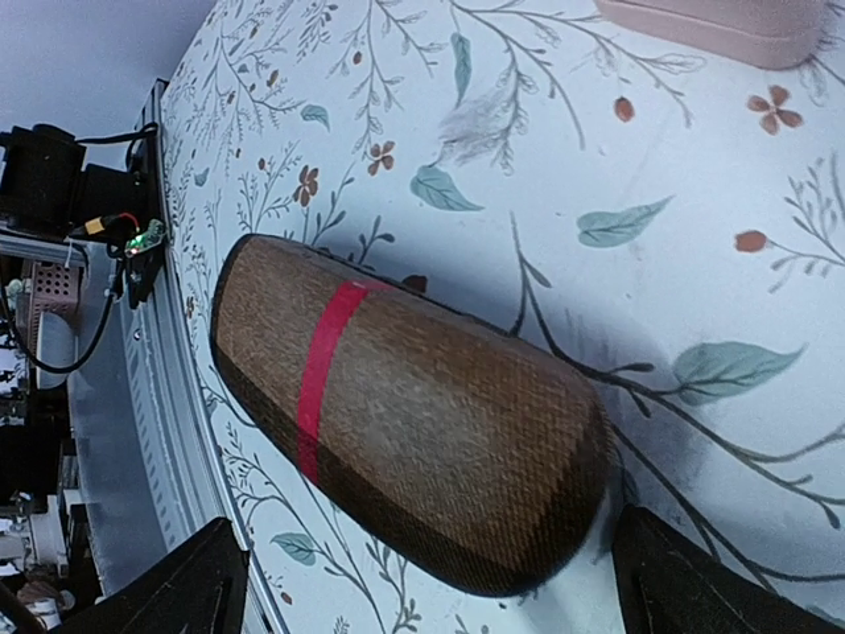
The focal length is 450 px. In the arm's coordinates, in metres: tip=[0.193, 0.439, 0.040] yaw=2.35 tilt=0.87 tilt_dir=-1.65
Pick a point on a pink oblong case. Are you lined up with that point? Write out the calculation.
Pink oblong case: pixel (767, 33)
Where the gripper would land, going straight down: (430, 544)
Error right in the image ~ 0.091 m
Error up in the image ~ 0.107 m
Image right, in the arm's axes = (cos(yaw), sin(yaw)) = (cos(2.35), sin(2.35)) = (-0.703, 0.711)
Image up, in the arm's axes = (-sin(yaw), cos(yaw)) = (-0.711, -0.703)
Move = error right * image right + error up * image up = 0.091 * (-0.703, 0.711) + 0.107 * (-0.711, -0.703) = (-0.140, -0.011) m
Target = tip + move = (0.193, 0.439) + (-0.140, -0.011) = (0.053, 0.428) m
Distance to move = sqrt((-0.140)**2 + (-0.011)**2) = 0.140 m
Lined up (within 0.02 m)? 0.140 >= 0.02, so no
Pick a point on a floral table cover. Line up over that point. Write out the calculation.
Floral table cover: pixel (605, 190)
Where the gripper would land, going straight down: (430, 544)
Error right in the image ~ 0.038 m
Error up in the image ~ 0.085 m
Image right, in the arm's axes = (cos(yaw), sin(yaw)) = (cos(2.35), sin(2.35)) = (-0.703, 0.711)
Image up, in the arm's axes = (-sin(yaw), cos(yaw)) = (-0.711, -0.703)
Move = error right * image right + error up * image up = 0.038 * (-0.703, 0.711) + 0.085 * (-0.711, -0.703) = (-0.087, -0.033) m
Target = tip + move = (0.193, 0.439) + (-0.087, -0.033) = (0.106, 0.406) m
Distance to move = sqrt((-0.087)**2 + (-0.033)**2) = 0.093 m
Lined up already (within 0.02 m)? 0.093 >= 0.02, so no
